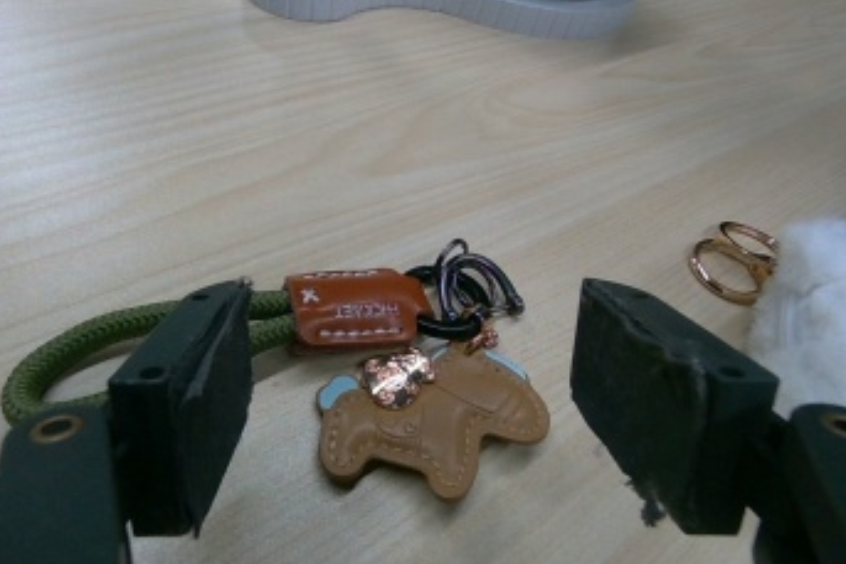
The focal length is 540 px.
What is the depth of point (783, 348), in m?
0.149
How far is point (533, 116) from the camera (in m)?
0.237
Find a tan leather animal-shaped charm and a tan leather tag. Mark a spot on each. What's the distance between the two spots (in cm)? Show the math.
Tan leather animal-shaped charm: at (469, 400), depth ≈ 13.4 cm
Tan leather tag: at (356, 306), depth ≈ 13.9 cm
Gap in the image plane ≈ 3.7 cm
Depth gap = 13.9 - 13.4 = 0.5 cm
Total distance = √(gap in the image plane² + depth gap²) = √(3.7² + 0.5²) = 3.7 cm
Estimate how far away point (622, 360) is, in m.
0.082
